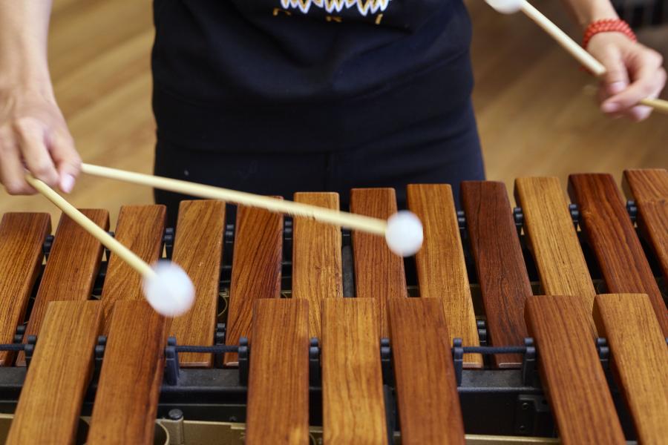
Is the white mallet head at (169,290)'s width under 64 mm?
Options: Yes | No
Yes
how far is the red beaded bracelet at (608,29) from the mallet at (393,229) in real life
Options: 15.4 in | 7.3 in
15.4 in
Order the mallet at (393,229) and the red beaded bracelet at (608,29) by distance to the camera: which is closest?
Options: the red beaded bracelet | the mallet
the mallet
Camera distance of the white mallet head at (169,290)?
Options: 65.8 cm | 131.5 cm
131.5 cm
